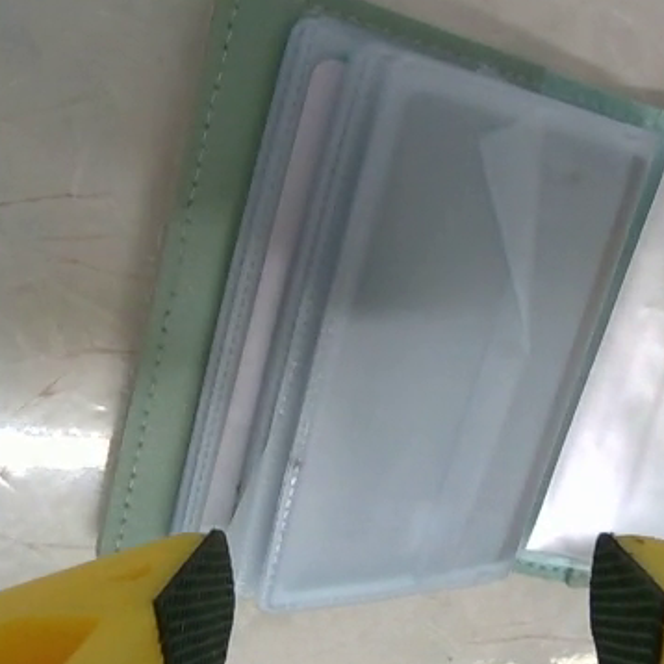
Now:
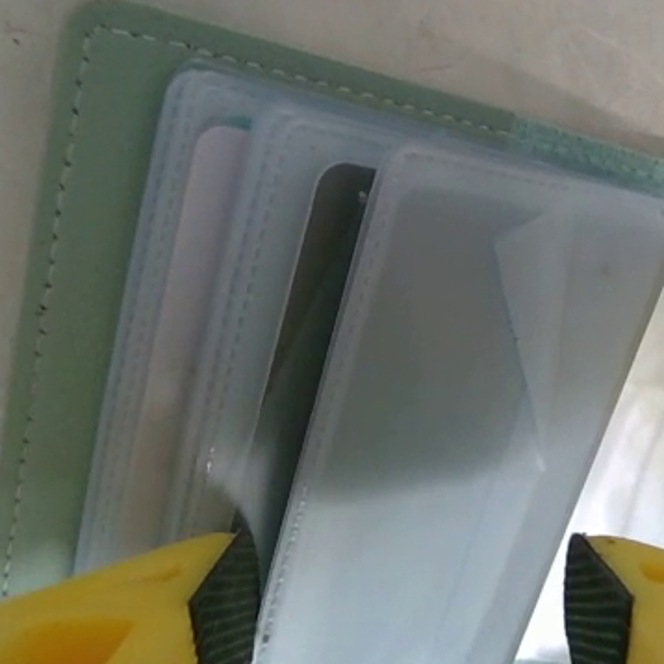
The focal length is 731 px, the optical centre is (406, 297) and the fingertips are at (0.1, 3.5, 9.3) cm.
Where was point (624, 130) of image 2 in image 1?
[638, 92]
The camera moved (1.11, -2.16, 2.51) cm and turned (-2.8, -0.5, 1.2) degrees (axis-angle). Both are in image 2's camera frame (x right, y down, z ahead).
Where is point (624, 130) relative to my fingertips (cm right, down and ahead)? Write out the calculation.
Same point in image 1: (638, 92)
Lens distortion: small
Corrected for the turn = (638, 92) rotated by (2.8, 0.5, -1.2) degrees = (644, 47)
Shift in y = 47 - 130 = -83 px
Pixels from centre = 47 - 297 = -250 px
Depth = (focal length · move down - pixels from centre · move ahead) / shift = (731 · (-2.16) - (-250) · 2.51) / (-83) = (-1578.96 - (-627.5)) / (-83) = -951.46 / (-83) = 11.5 cm
Right of the camera = (x - centre x) · depth / focal length = (624 - 406) · 11.5 / 731 = 3.4 cm
Down from the camera = (y - centre y) · depth / focal length = (130 - 297) · 11.5 / 731 = -2.6 cm
From the fingertips = (right, down, depth) - fingertips = (3.4, -2.6, 11.5) - (0.1, 3.5, 9.3) = (3.3, -6.1, 2.2) cm
Would the fingertips close on that exact spot? no
